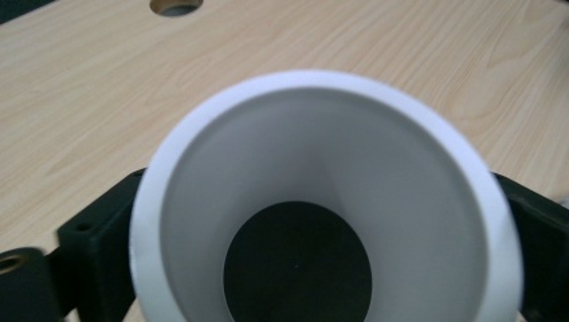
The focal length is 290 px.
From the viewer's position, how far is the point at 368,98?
77 millimetres

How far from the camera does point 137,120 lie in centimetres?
19.8

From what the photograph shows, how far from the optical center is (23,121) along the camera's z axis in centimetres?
19.6

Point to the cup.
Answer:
(322,134)

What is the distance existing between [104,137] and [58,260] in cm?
15.4

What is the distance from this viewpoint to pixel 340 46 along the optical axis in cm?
24.4

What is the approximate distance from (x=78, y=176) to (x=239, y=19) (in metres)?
0.182

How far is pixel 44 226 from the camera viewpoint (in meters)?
0.159

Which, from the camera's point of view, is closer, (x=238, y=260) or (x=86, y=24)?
(x=238, y=260)

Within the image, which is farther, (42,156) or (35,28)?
(35,28)

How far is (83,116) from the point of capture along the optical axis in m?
0.199

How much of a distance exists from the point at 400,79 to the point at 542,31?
159 mm

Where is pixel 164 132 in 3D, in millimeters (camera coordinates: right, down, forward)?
(-80, -19, 194)

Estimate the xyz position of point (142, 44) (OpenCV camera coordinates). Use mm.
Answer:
(-117, -96, 239)

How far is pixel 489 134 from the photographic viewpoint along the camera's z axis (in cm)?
20.0

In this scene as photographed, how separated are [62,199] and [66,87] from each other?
0.309 ft

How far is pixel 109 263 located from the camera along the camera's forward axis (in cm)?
6.2

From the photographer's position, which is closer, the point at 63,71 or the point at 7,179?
the point at 7,179
